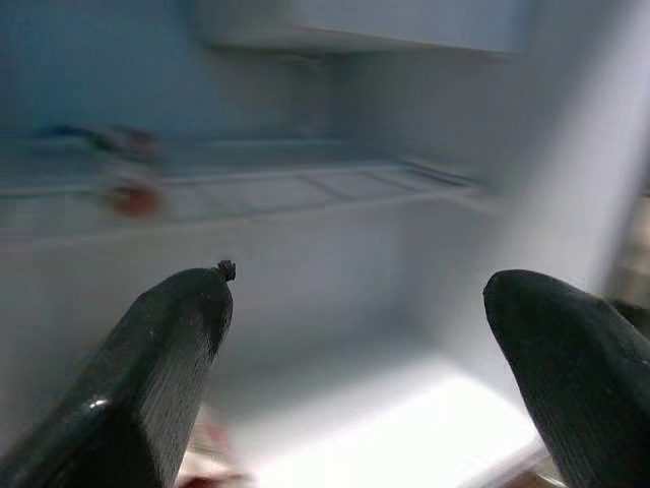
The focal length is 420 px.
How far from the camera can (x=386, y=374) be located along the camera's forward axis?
387 millimetres

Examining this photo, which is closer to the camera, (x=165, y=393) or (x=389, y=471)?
(x=165, y=393)

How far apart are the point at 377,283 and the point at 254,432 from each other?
0.636 feet

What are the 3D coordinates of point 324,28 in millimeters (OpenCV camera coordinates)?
(-2, -115, 221)

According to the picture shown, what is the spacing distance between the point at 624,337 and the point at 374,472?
11.05 inches

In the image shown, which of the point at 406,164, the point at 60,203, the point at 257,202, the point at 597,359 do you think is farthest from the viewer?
the point at 406,164

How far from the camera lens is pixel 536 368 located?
0.08 meters

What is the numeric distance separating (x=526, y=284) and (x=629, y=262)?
21.1 cm

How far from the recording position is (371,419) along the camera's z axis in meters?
0.34

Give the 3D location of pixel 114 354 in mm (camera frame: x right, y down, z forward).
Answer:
(-32, 17, 62)

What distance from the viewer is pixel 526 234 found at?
0.29 metres

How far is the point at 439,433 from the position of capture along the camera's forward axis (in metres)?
0.33

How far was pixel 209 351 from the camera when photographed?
0.292 feet

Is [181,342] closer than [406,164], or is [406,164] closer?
[181,342]

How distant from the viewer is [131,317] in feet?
0.23

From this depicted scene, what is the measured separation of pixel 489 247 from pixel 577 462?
0.27 metres

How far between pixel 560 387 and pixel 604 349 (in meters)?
0.01

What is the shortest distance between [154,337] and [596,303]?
7.6 centimetres

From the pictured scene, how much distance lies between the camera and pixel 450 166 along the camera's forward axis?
1.102 ft

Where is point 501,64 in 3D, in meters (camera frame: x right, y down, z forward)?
(0.120, -0.122, 0.281)

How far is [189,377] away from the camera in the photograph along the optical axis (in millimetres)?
75

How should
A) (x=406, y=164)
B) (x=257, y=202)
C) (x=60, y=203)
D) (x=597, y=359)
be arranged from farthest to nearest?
(x=406, y=164) → (x=257, y=202) → (x=60, y=203) → (x=597, y=359)
